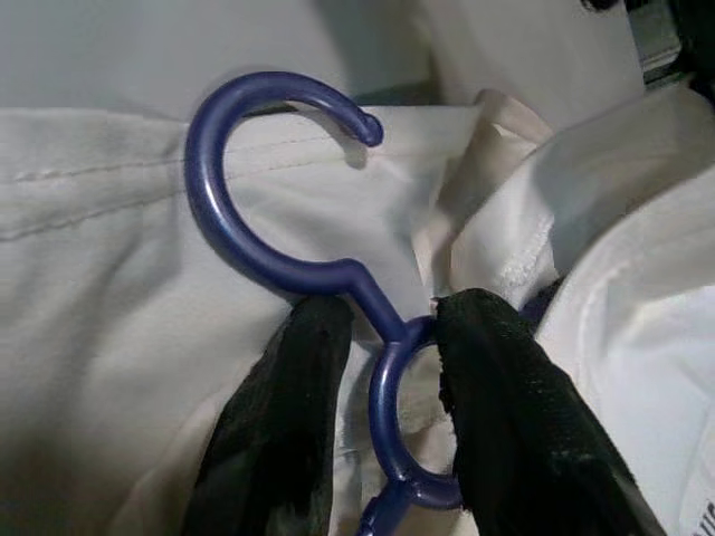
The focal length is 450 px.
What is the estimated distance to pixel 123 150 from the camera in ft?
0.260

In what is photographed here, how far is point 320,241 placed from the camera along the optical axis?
4.16 inches

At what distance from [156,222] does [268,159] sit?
2.9 cm

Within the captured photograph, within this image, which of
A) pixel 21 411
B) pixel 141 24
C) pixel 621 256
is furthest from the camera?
pixel 621 256

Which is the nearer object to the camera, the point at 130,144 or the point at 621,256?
the point at 130,144

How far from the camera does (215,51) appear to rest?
98 mm

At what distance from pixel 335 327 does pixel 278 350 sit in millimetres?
13

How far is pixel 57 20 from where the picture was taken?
0.078m

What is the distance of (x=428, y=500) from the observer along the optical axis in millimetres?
95

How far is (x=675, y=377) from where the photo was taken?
138mm

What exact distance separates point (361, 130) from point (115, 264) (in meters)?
0.061

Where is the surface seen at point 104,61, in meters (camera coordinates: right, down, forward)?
(-0.045, -0.036, 0.081)

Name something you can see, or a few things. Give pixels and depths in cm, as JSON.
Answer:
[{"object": "hook", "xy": [206, 168], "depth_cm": 8.4}]

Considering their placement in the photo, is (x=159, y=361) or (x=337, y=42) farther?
(x=337, y=42)

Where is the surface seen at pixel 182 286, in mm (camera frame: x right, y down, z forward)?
(-32, 4, 83)

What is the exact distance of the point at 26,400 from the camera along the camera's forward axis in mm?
65

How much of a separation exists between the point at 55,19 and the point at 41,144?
0.084 ft

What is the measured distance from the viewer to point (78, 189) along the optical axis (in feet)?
0.241
